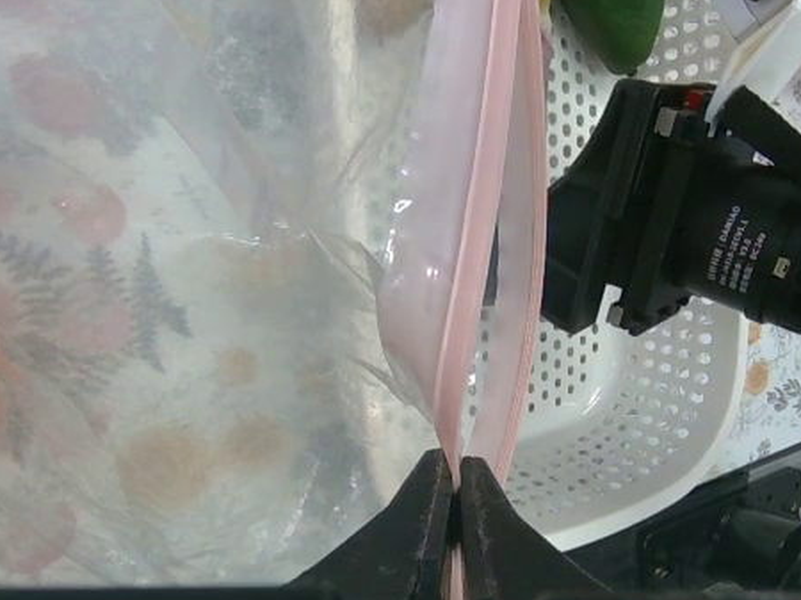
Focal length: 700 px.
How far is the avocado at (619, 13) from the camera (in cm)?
37.5
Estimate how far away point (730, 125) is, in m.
0.246
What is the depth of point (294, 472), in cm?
35.2
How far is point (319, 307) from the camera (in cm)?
34.5
